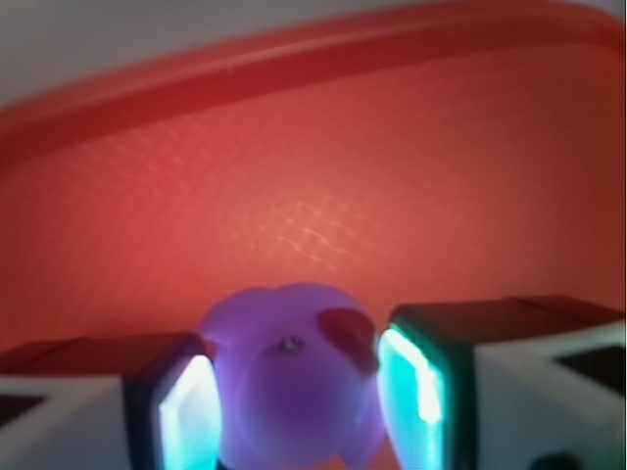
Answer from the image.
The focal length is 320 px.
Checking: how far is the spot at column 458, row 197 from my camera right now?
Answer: Close to 138 millimeters.
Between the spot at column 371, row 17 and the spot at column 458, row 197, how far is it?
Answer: About 87 millimeters apart.
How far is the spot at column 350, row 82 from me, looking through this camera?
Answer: Roughly 137 millimeters.
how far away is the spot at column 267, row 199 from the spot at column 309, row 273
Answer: My estimate is 35 millimeters.
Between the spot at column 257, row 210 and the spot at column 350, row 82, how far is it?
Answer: My estimate is 68 millimeters.
